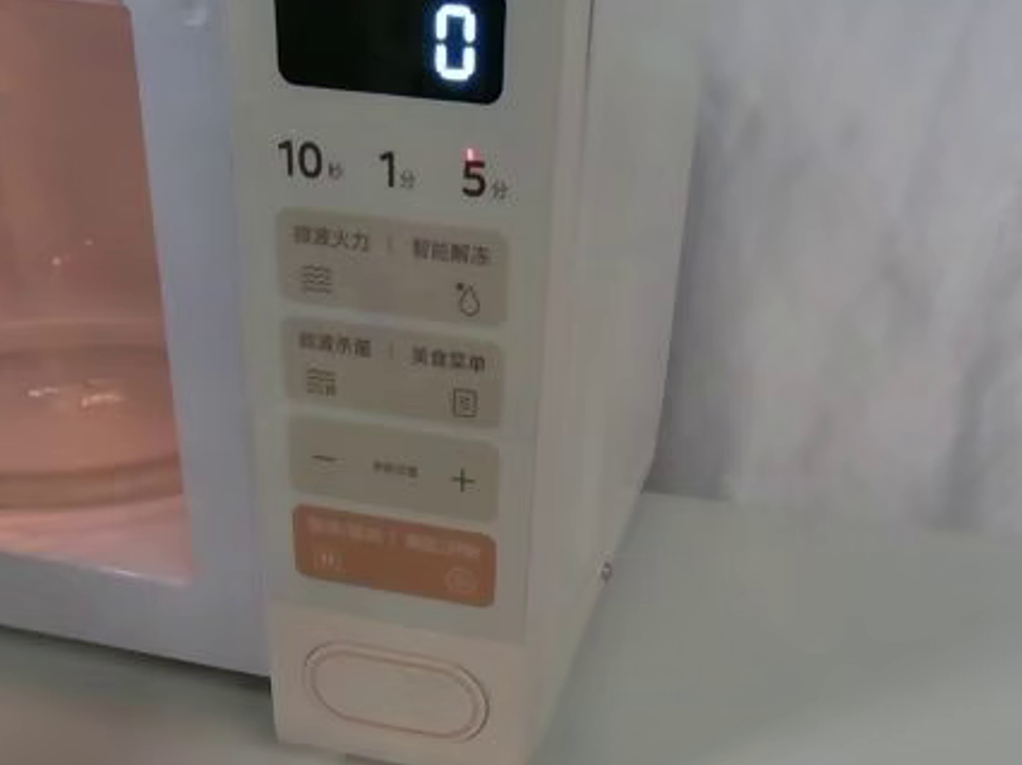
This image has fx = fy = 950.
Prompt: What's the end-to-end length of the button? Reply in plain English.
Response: Roughly 5.7 centimeters at its longest.

